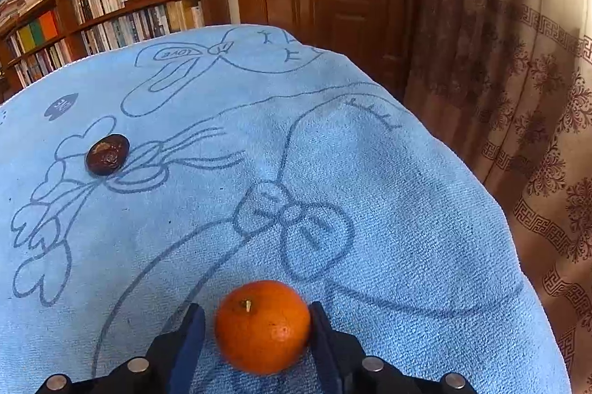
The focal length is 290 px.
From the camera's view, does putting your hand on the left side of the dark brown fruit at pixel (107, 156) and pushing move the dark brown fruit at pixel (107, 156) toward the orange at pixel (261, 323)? yes
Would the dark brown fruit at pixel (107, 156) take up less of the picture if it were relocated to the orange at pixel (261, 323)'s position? no
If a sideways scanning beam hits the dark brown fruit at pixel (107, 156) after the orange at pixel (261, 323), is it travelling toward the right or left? left
